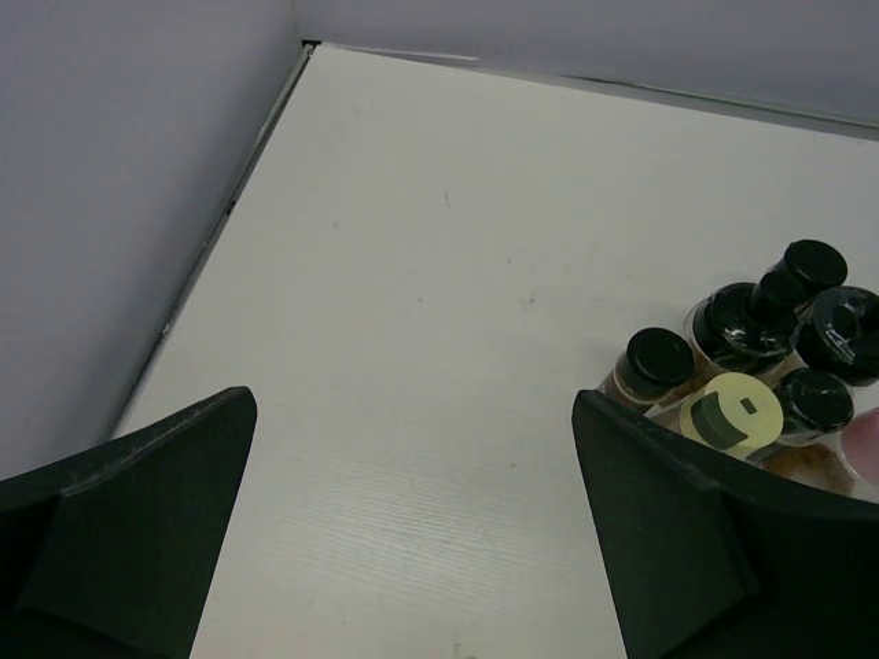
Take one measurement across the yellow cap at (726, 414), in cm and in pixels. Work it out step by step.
True size ≈ 4.5 cm
Opposite edges: (705, 384), (753, 453)
Size in the image = √((753 - 705)² + (453 - 384)²) = 84 px
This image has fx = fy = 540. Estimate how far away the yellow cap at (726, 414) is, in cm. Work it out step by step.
Distance = focal length × true size / size in the image = 540 × 4.5 / 84 = 28.9 cm
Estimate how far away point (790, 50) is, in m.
0.542
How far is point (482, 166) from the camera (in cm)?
53.3
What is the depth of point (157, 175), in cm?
45.9
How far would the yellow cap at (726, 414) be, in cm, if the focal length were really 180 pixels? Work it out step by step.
Distance = focal length × true size / size in the image = 180 × 4.5 / 84 = 9.6 cm
